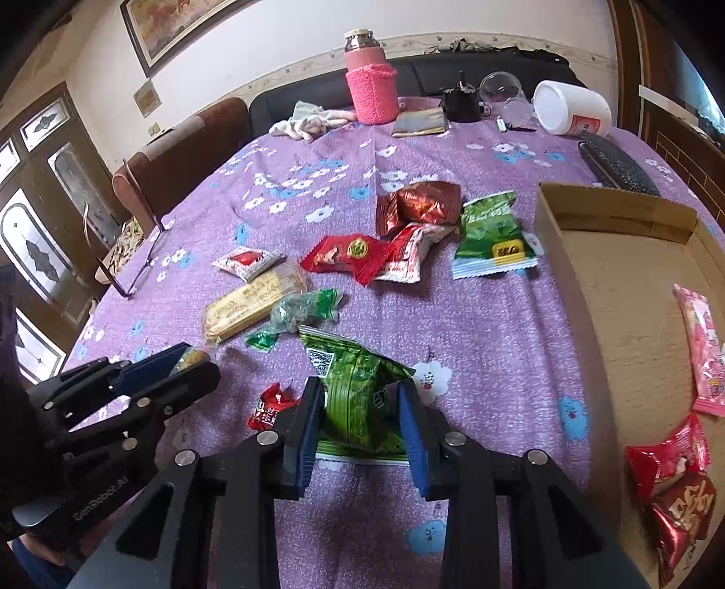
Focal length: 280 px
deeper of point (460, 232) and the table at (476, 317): Point (460, 232)
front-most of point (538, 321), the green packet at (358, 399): The green packet at (358, 399)
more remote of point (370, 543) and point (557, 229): Point (557, 229)
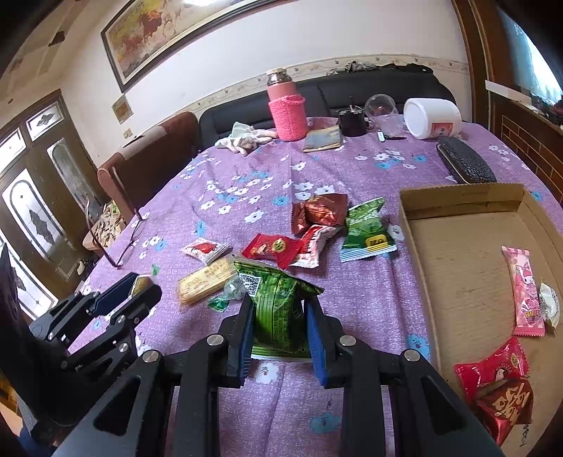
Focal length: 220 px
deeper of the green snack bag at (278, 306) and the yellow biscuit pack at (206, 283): The yellow biscuit pack
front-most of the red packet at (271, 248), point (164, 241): The red packet at (271, 248)
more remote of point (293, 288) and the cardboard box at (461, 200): The cardboard box at (461, 200)
